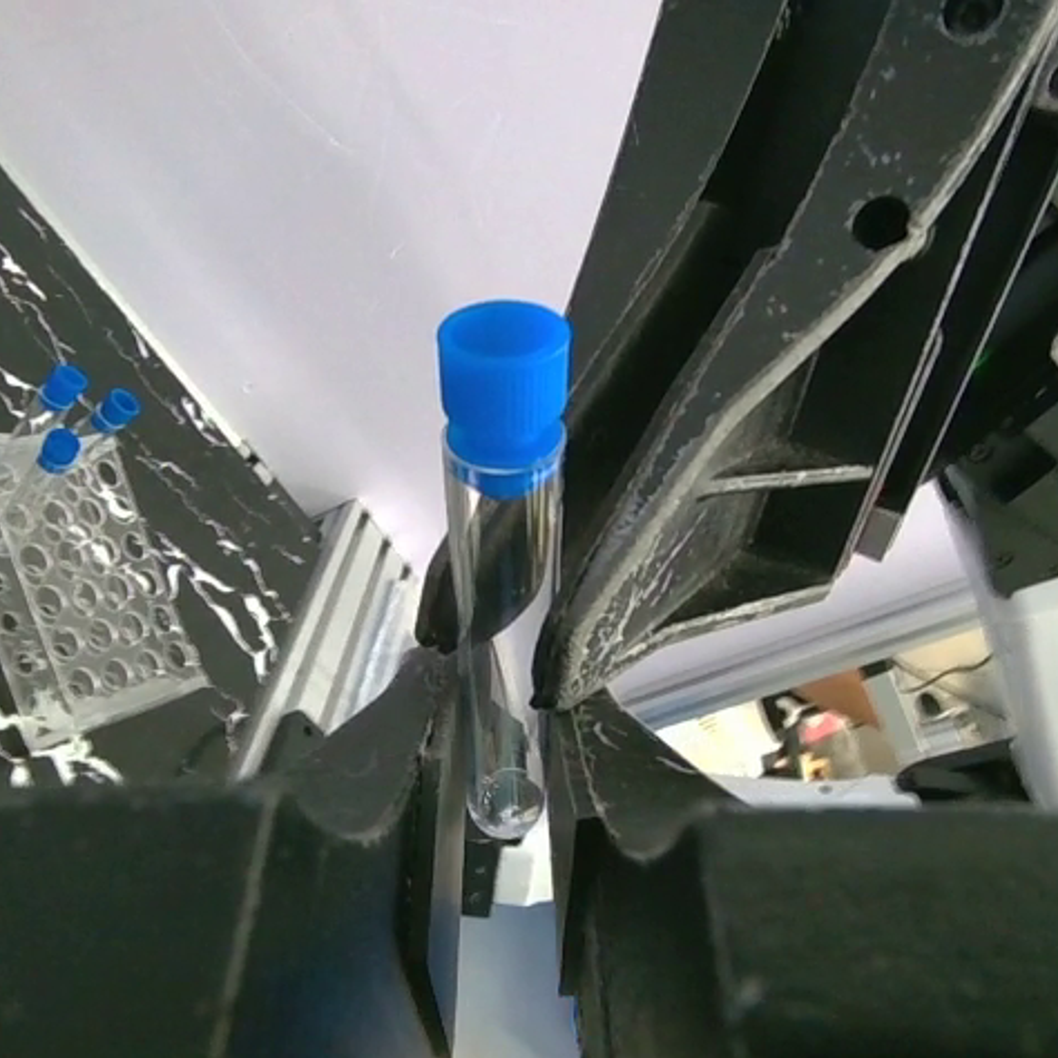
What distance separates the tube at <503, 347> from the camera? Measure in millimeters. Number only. 78
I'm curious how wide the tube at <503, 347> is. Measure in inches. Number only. 0.5
